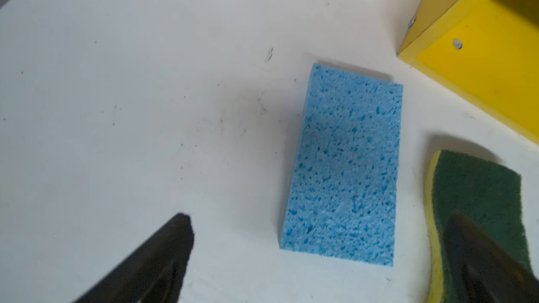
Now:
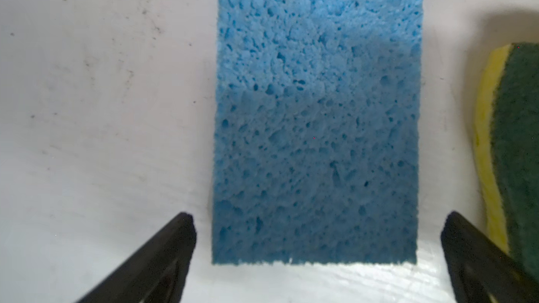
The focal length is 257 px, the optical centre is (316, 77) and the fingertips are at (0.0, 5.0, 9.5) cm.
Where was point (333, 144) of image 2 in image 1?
[354, 187]
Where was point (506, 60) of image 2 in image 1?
[439, 157]
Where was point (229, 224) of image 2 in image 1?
[293, 225]
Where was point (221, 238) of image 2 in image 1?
[288, 234]
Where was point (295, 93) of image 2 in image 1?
[337, 155]
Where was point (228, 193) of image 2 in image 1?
[296, 205]
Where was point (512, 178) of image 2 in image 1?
[441, 218]
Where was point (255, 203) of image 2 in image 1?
[309, 214]
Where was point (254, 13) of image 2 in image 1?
[322, 112]
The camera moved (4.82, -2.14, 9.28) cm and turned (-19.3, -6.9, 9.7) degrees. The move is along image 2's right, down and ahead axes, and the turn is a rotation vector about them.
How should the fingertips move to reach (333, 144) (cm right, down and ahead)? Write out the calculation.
Match in image 1: (354, 187)
Lens distortion: small
Corrected for the turn = (354, 187) rotated by (19.3, 6.9, -9.7) degrees = (393, 86)
Disparity in x = 393 - 333 = 60 px
Pixels from centre = 393 - 316 = 77 px
Depth = (focal length × move right - pixels from centre × move ahead) / disparity = (257 × 4.82 - 77 × 9.28) / 60 = (1238.74 - 714.56) / 60 = 524.18 / 60 = 8.7 cm
Right of the camera ≈ 0.6 cm
Down from the camera ≈ 2.1 cm
Offset = (right, down, depth) - fingertips = (0.6, 2.1, 8.7) - (0.0, 5.0, 9.5) = (0.6, -2.9, -0.8) cm
Between the fingers? no
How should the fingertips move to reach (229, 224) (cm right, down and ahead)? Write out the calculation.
Match in image 1: (293, 225)
Lens distortion: small
Corrected for the turn = (293, 225) rotated by (19.3, 6.9, -9.7) degrees = (341, 125)
Disparity in x = 341 - 229 = 112 px
Pixels from centre = 341 - 316 = 25 px
Depth = (focal length × move right - pixels from centre × move ahead) / disparity = (257 × 4.82 - 25 × 9.28) / 112 = (1238.74 - 232) / 112 = 1006.74 / 112 = 9.0 cm
Right of the camera ≈ -3.1 cm
Down from the camera ≈ 4.8 cm
Offset = (right, down, depth) - fingertips = (-3.1, 4.8, 9.0) - (0.0, 5.0, 9.5) = (-3.1, -0.2, -0.5) cm
Between the fingers? maybe
